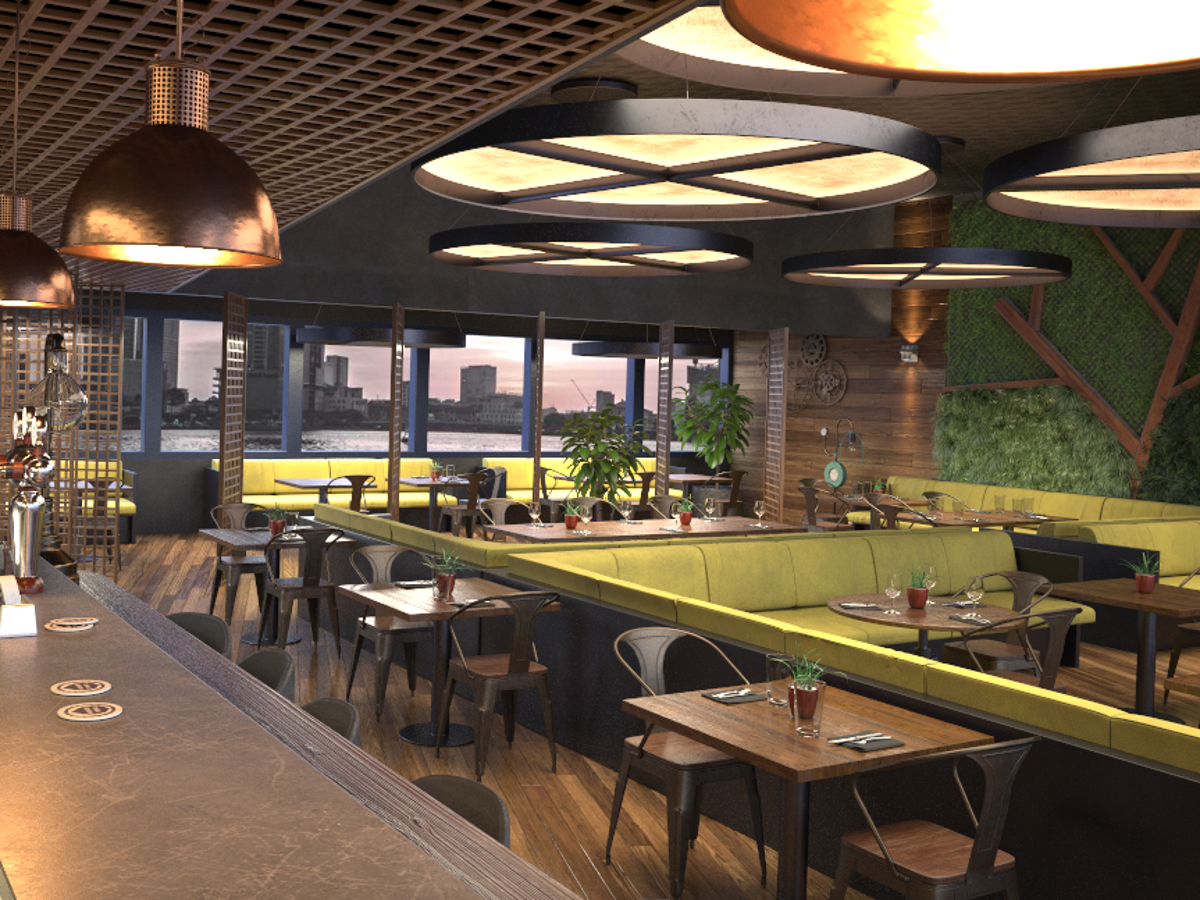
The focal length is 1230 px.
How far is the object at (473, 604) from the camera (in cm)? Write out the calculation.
Opposite edges: (447, 604), (492, 600)
Physical size ≈ 23.5 cm
Size in the image = √((492 − 447)² + (604 − 600)²) = 45 px
Distance = focal length × physical size ÷ size in the image = 1230 × 23.5 ÷ 45 = 642.3 cm
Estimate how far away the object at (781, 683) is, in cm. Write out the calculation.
Opposite edges: (780, 653), (777, 706)
Physical size ≈ 19.6 cm
Size in the image = √((780 − 777)² + (706 − 653)²) = 53 px
Distance = focal length × physical size ÷ size in the image = 1230 × 19.6 ÷ 53 = 454.9 cm
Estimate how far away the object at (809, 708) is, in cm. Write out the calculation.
Opposite edges: (803, 683), (808, 737)
Physical size ≈ 18.2 cm
Size in the image = √((808 − 803)² + (737 − 683)²) = 54 px
Distance = focal length × physical size ÷ size in the image = 1230 × 18.2 ÷ 54 = 414.6 cm
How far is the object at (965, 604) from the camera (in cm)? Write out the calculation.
Opposite edges: (942, 603), (985, 604)
Physical size ≈ 23.8 cm
Size in the image = √((985 − 942)² + (604 − 603)²) = 43 px
Distance = focal length × physical size ÷ size in the image = 1230 × 23.8 ÷ 43 = 680.8 cm
